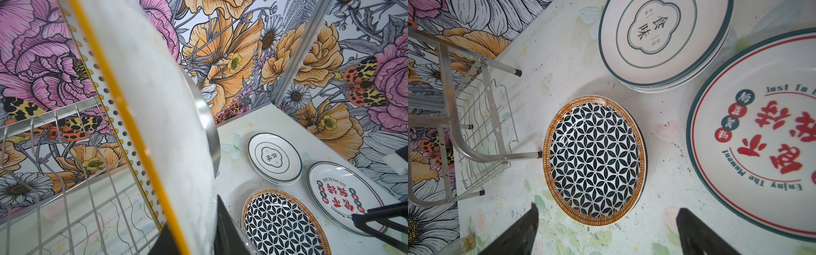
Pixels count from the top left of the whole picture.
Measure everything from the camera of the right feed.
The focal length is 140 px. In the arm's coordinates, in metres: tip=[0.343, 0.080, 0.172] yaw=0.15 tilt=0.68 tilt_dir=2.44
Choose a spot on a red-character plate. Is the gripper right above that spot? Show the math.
Red-character plate: pixel (761, 132)
Where the gripper would land: (646, 176)
Gap right in the image ≈ 0.130 m
Gap up in the image ≈ 0.056 m
Image right, in the arm's axes = (cos(yaw), sin(yaw)) = (cos(0.15), sin(0.15)) = (0.989, 0.149)
Image up, in the arm's axes = (-sin(yaw), cos(yaw)) = (-0.149, 0.989)
Move = gap right × image right + gap up × image up = 0.130 × (0.989, 0.149) + 0.056 × (-0.149, 0.989) = (0.120, 0.075) m
Goal = tip + move = (0.343, 0.080) + (0.120, 0.075) = (0.463, 0.155) m
Distance to move = √(0.120² + 0.075²) = 0.142 m
Lined up (within 0.02 m)? 0.142 ≥ 0.02, so no
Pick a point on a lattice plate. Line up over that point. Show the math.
Lattice plate: pixel (595, 160)
Where the gripper would land: (646, 176)
Gap right in the image ≈ -0.101 m
Gap up in the image ≈ 0.009 m
Image right, in the arm's axes = (cos(yaw), sin(yaw)) = (cos(0.15), sin(0.15)) = (0.989, 0.149)
Image up, in the arm's axes = (-sin(yaw), cos(yaw)) = (-0.149, 0.989)
Move = gap right × image right + gap up × image up = -0.101 × (0.989, 0.149) + 0.009 × (-0.149, 0.989) = (-0.101, -0.006) m
Goal = tip + move = (0.343, 0.080) + (-0.101, -0.006) = (0.242, 0.074) m
Distance to move = √((-0.101)² + (-0.006)²) = 0.101 m
Lined up before the move (within 0.02 m)? 0.101 ≥ 0.02, so no
